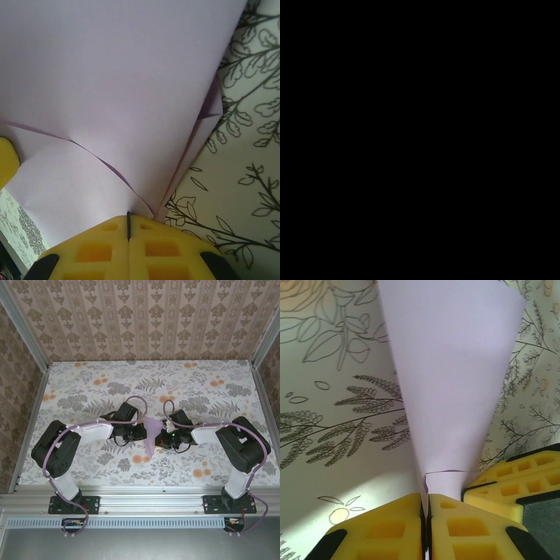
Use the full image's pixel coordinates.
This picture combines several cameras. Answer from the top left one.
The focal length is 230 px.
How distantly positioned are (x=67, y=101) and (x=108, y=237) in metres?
0.049

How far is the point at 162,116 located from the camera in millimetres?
65

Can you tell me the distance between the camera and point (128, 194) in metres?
0.087

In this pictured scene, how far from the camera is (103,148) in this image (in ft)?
0.276

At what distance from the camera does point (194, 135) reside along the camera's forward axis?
63mm

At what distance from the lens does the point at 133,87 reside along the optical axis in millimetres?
66

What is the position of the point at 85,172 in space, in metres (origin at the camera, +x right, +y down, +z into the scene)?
(-0.023, 0.014, 0.095)

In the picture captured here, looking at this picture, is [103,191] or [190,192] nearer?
[190,192]

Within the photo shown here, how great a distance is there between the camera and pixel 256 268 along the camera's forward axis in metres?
0.063

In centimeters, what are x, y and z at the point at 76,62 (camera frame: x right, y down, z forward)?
(-2.1, -2.5, 7.2)

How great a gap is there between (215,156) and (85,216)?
74 millimetres

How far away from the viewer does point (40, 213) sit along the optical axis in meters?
0.124

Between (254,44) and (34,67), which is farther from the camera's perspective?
(34,67)

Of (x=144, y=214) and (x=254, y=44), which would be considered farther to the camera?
(x=144, y=214)

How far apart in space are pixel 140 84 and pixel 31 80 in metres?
0.044

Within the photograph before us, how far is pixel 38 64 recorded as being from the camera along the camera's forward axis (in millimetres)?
78

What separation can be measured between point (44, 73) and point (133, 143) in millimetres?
41
